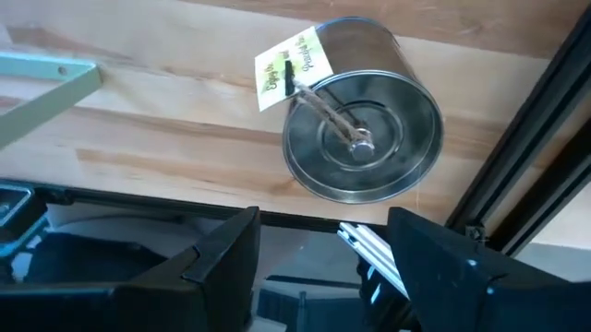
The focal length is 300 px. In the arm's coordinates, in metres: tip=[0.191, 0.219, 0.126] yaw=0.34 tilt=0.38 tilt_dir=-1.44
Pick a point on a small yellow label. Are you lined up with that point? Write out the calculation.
Small yellow label: at (295, 63)
Spot straight below the gripper: (331, 137)
Offset right in the image ≈ -0.019 m
Offset up in the image ≈ 0.027 m
Image right, in the arm's axes = (cos(yaw), sin(yaw)) = (cos(0.34), sin(0.34)) = (0.943, 0.333)
Image up, in the arm's axes = (-sin(yaw), cos(yaw)) = (-0.333, 0.943)
Move = offset right × image right + offset up × image up = -0.019 × (0.943, 0.333) + 0.027 × (-0.333, 0.943) = (-0.027, 0.019) m
New position = tip + move = (0.191, 0.219) + (-0.027, 0.019) = (0.164, 0.238) m
Length of the move = √((-0.027)² + 0.019²) = 0.033 m
Lined up (within 0.02 m)? 0.033 ≥ 0.02, so no
